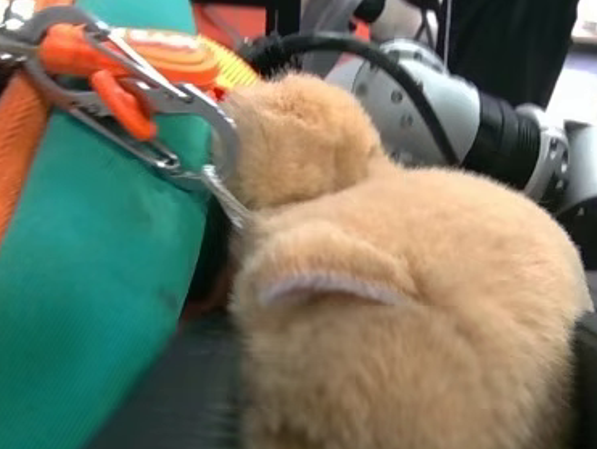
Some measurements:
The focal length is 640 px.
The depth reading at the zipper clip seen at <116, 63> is 9.6 cm.
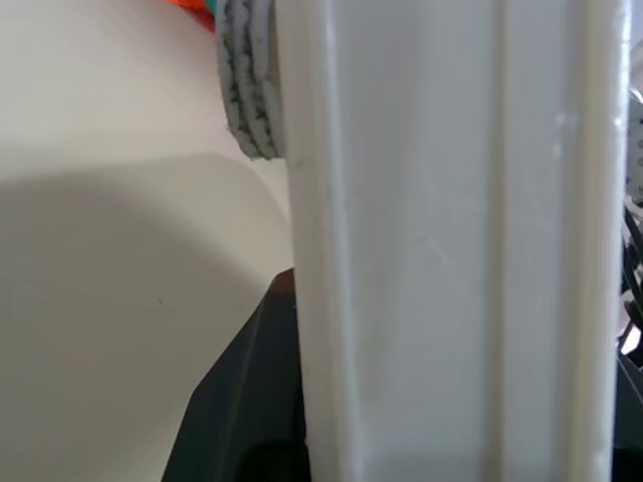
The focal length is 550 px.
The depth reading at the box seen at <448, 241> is 5.7 cm.
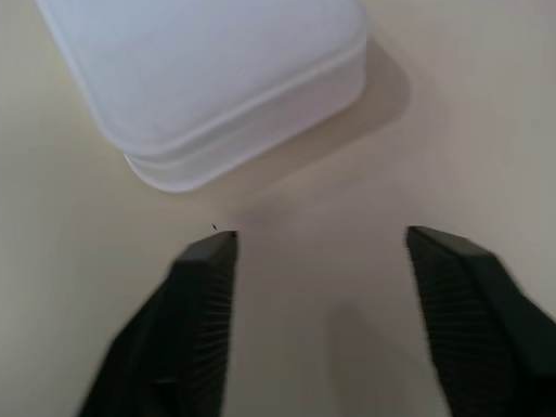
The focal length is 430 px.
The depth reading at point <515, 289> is 6.8 cm.
